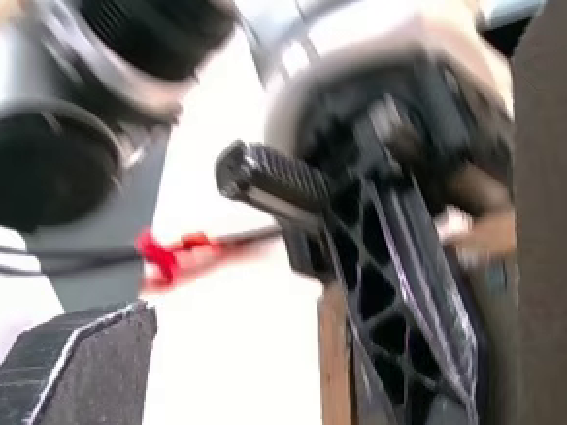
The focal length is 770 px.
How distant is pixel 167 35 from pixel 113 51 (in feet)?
0.071

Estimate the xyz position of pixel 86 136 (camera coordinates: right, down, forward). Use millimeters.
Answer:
(-72, -27, 295)

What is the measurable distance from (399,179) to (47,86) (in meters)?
0.164

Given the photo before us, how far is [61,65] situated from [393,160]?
0.159 m

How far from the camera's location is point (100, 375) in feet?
0.273

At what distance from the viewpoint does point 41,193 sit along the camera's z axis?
1.025 ft

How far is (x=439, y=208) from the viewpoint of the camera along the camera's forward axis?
0.591 ft

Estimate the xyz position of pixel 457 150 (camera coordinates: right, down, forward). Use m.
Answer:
(0.039, -0.014, 0.174)

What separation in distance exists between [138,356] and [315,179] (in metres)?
0.085

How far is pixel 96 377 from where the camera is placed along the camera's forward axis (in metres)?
0.082

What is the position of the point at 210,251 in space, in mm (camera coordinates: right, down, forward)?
(-45, 25, 482)

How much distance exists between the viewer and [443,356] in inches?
5.40

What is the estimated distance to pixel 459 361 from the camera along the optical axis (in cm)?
13.8

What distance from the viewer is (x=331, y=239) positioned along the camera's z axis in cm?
17.4

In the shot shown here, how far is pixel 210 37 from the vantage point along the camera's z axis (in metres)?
0.270

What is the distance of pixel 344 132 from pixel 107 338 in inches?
4.04

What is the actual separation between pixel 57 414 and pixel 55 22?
231 mm

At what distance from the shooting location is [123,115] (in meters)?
0.293
